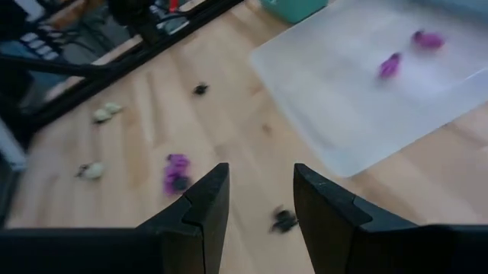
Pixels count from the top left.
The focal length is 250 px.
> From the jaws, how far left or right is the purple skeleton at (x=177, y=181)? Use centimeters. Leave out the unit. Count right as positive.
-9.1
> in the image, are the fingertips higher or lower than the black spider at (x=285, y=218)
higher
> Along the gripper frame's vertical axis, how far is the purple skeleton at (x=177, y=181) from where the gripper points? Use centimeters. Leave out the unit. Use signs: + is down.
10.5
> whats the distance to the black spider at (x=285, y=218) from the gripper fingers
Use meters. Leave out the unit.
0.150
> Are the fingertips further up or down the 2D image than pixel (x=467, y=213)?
up
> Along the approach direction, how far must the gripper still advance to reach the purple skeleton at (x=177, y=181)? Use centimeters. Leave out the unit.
17.4
